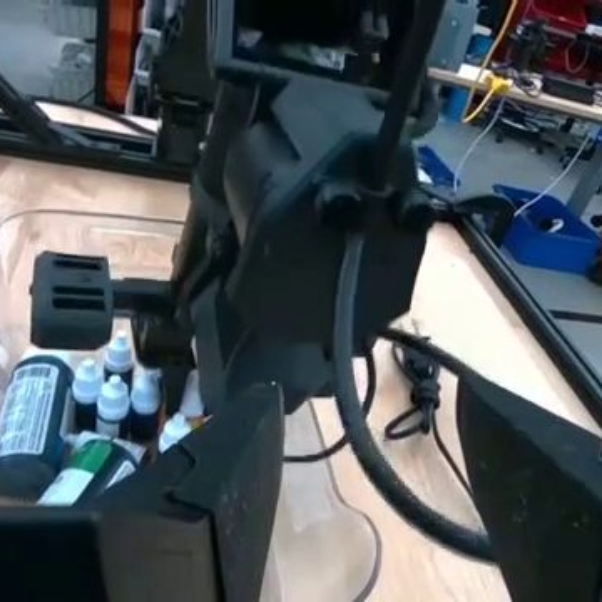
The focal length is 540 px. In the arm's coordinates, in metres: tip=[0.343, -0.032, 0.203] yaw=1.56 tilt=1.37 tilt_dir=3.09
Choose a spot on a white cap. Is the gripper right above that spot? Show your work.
White cap: at (89, 375)
Going straight down, the gripper lands: below the picture
Offset right in the picture ≈ -0.113 m
Offset up in the picture ≈ 0.161 m
Picture right, in the arm's axes = (cos(yaw), sin(yaw)) = (cos(1.56), sin(1.56)) = (0.011, 1.000)
Picture up, in the arm's axes = (-sin(yaw), cos(yaw)) = (-1.000, 0.011)
Move = offset right · picture right + offset up · picture up = -0.113 · (0.011, 1.000) + 0.161 · (-1.000, 0.011) = (-0.162, -0.111) m
Target = tip + move = (0.343, -0.032) + (-0.162, -0.111) = (0.181, -0.143) m
Length of the move = √((-0.162)² + (-0.111)²) = 0.196 m
Lined up (within 0.02 m)? 0.196 ≥ 0.02, so no
